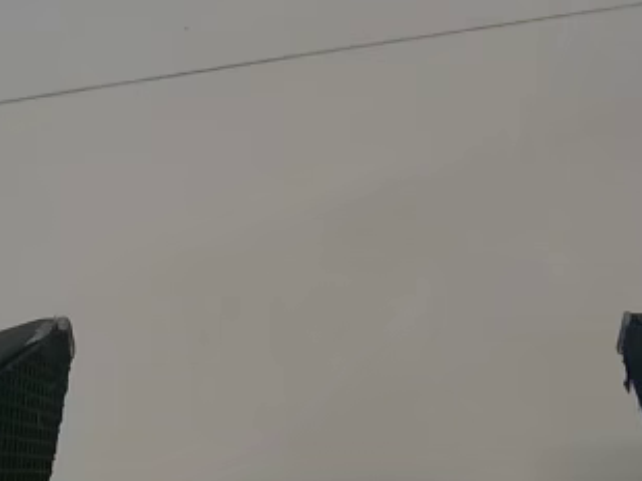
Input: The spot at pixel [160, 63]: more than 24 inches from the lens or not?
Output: no
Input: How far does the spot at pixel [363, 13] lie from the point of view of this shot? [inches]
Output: 11.9
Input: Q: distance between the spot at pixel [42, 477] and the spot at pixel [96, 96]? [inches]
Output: 9.1
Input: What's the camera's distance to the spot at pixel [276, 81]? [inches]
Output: 10.8
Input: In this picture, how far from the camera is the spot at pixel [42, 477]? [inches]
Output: 3.4
